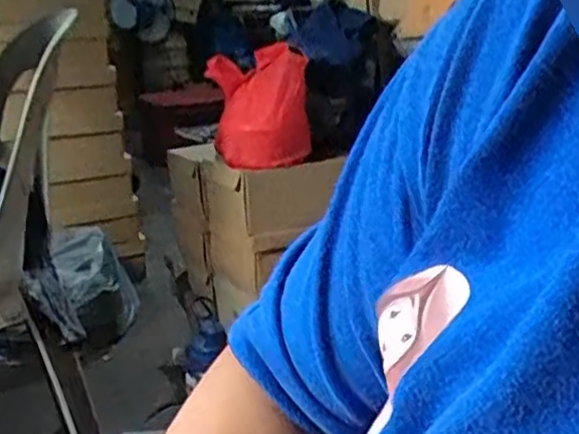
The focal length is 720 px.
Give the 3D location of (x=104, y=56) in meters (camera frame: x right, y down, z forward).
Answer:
(-0.498, -0.430, 1.944)

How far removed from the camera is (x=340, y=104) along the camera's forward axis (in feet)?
3.922

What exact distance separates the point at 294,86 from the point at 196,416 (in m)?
0.847

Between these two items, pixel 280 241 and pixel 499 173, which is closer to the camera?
pixel 499 173

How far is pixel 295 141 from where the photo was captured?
1.137 m

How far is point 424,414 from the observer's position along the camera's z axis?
186 mm

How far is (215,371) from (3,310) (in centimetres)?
69.3

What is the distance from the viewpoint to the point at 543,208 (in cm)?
19.1

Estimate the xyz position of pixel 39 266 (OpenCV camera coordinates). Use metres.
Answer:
(-0.360, 0.072, 1.045)

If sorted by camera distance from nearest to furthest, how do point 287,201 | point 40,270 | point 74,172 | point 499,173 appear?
point 499,173
point 40,270
point 287,201
point 74,172

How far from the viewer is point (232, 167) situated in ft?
3.646

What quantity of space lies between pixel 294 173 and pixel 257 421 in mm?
848

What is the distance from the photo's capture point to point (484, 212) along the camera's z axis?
0.204 m

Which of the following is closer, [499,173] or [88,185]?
[499,173]

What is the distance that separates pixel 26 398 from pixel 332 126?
0.848 meters

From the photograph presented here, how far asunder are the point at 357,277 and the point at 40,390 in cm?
139.9

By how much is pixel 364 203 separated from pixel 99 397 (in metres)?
1.447

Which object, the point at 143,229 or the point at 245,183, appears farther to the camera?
the point at 143,229

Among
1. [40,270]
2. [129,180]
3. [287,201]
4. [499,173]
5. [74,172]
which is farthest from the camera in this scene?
[129,180]

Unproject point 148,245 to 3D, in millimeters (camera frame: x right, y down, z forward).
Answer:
(-399, 81, 2047)

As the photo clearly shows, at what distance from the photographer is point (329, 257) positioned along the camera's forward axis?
0.281 metres

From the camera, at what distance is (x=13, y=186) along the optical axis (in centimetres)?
97.3

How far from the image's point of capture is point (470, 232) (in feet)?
0.683
